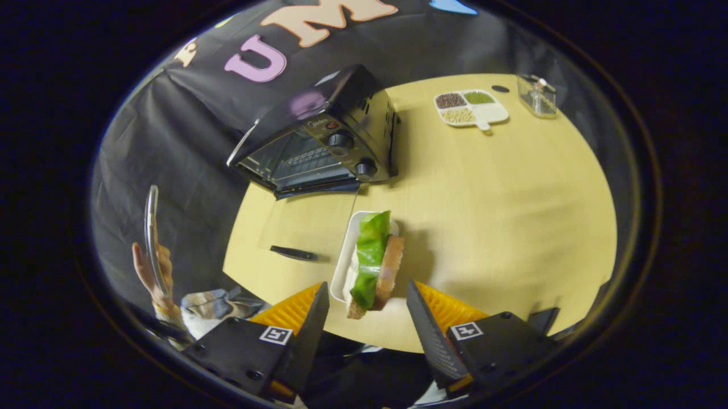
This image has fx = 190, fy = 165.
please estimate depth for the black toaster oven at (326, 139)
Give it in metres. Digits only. 0.23
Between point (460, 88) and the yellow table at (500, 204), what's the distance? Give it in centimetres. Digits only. 41
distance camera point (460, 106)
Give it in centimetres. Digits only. 32
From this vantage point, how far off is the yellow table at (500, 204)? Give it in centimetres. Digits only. 23
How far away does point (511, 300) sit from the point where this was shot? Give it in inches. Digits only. 6
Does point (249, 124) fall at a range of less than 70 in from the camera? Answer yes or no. Yes.
